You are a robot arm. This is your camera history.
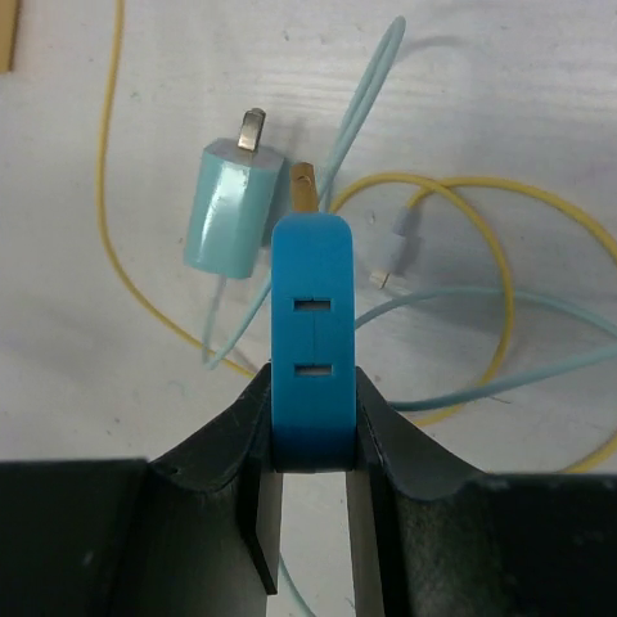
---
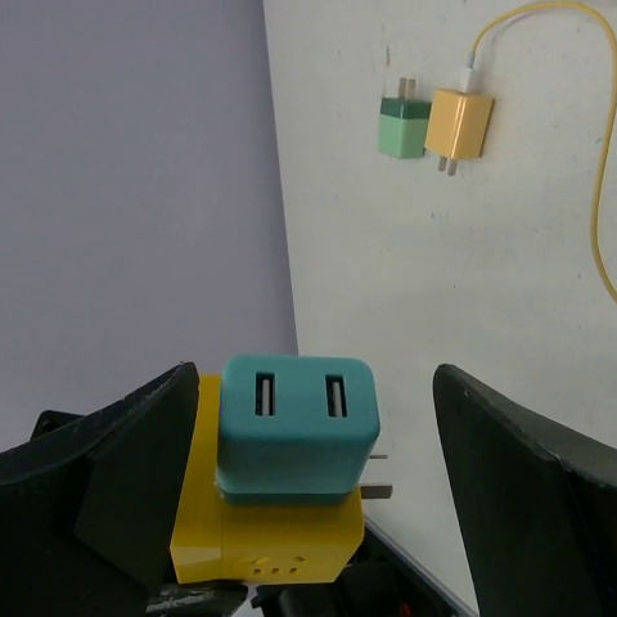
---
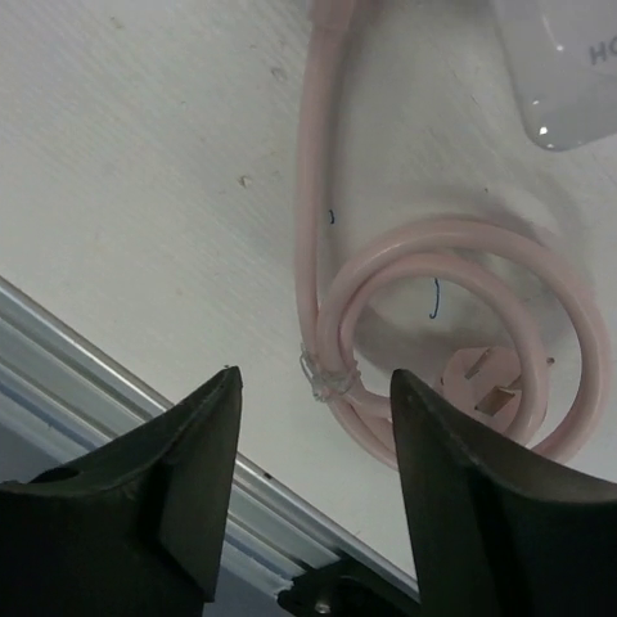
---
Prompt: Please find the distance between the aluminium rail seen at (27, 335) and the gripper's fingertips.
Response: Around 15.3 cm to the aluminium rail seen at (27, 335).

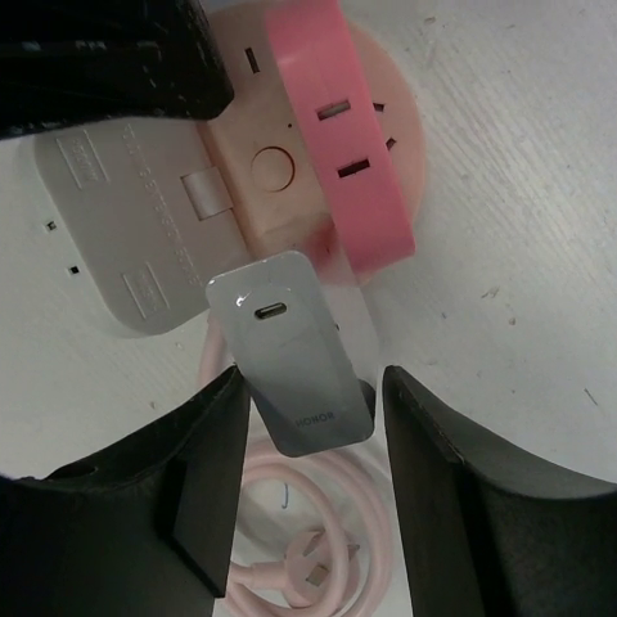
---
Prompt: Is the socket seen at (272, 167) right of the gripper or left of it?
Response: Should be left.

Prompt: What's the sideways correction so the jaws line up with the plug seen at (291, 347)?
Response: It comes to 0.6 cm to the left.

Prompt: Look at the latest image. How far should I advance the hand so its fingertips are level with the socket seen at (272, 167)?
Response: That'd be 6.3 cm.

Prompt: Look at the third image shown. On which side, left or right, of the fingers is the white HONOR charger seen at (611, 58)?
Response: Right!

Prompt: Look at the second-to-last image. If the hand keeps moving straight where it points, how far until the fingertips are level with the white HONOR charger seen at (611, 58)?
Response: Approx. 5.0 cm.

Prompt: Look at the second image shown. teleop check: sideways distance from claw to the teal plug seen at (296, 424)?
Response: It comes to 0.4 cm to the left.

